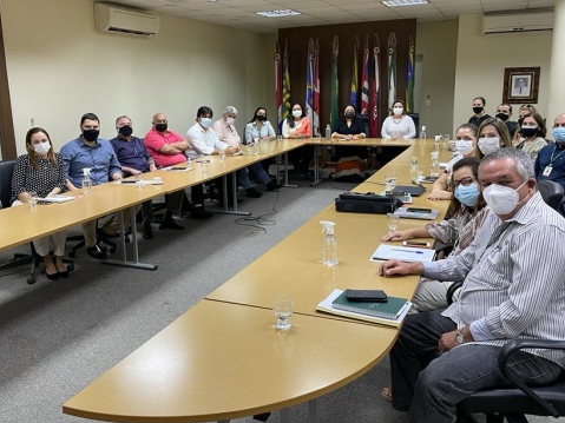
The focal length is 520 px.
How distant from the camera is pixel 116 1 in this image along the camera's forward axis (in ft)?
22.6

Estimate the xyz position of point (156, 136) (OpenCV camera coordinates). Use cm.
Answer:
(-152, -91, 619)

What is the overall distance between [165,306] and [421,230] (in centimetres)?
183

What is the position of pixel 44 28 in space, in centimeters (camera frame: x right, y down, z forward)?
(-284, -218, 603)

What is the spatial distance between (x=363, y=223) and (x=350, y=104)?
730cm

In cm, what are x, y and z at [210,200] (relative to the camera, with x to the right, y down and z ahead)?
(-97, -14, 700)

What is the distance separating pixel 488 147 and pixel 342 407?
2.46m

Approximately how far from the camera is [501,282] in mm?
1908

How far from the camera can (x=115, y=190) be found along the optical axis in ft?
14.4

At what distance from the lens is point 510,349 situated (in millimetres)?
1643

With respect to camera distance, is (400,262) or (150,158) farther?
(150,158)

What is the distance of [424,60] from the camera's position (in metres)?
10.3

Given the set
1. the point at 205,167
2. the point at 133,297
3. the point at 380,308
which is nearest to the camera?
the point at 380,308

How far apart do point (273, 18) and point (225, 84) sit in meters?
1.81

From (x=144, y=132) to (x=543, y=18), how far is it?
6.63 metres

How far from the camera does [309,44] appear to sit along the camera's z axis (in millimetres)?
10132

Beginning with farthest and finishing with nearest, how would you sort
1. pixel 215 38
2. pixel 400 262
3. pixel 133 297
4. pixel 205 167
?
pixel 215 38
pixel 205 167
pixel 133 297
pixel 400 262

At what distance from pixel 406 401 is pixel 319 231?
1100 mm

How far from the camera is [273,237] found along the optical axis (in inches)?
208

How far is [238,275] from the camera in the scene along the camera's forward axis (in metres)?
2.30

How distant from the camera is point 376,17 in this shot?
29.9 ft

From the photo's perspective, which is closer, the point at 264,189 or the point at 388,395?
the point at 388,395

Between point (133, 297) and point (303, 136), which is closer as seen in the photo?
point (133, 297)
